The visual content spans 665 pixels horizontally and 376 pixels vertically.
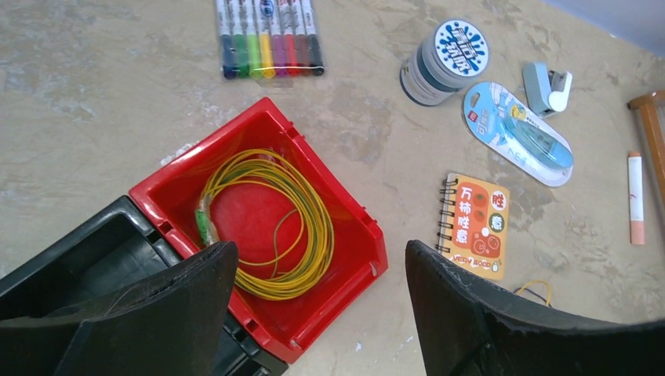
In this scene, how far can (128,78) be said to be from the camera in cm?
30.6

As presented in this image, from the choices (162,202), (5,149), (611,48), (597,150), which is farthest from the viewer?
(611,48)

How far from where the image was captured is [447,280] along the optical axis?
0.317 ft

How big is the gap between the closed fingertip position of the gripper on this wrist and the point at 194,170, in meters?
0.149

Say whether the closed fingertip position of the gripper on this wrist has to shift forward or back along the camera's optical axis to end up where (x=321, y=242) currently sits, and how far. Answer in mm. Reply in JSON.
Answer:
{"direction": "forward", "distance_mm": 145}

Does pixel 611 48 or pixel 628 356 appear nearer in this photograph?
pixel 628 356

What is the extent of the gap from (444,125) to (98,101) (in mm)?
346

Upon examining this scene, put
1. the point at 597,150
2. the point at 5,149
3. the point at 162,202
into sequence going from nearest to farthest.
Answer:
the point at 162,202 < the point at 5,149 < the point at 597,150

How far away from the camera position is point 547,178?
408mm

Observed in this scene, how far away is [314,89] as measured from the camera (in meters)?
0.351

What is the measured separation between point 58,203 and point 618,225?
61.7 cm

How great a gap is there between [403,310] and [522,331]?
0.303 m

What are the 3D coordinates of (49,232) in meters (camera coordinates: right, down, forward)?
(-0.237, 0.034, 0.274)

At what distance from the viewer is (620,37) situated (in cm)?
48.3

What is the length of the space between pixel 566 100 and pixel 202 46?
1.365 ft

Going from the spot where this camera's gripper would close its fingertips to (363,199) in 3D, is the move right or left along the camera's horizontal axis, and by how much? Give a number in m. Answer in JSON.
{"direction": "right", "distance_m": 0.034}

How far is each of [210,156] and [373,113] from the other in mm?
183

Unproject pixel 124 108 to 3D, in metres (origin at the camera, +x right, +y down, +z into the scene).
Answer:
(-0.193, -0.075, 0.302)

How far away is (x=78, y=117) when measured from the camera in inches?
11.47

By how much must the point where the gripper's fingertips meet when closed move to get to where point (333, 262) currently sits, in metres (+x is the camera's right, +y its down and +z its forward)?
(0.004, 0.043, 0.170)

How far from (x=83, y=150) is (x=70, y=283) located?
0.112 metres

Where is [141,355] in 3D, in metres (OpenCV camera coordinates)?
(-0.044, 0.037, 0.076)

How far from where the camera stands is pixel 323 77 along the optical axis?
0.355 m

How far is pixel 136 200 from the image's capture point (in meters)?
0.222

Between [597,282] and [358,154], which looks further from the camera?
[597,282]

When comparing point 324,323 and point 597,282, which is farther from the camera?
point 597,282

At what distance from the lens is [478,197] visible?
14.60 inches
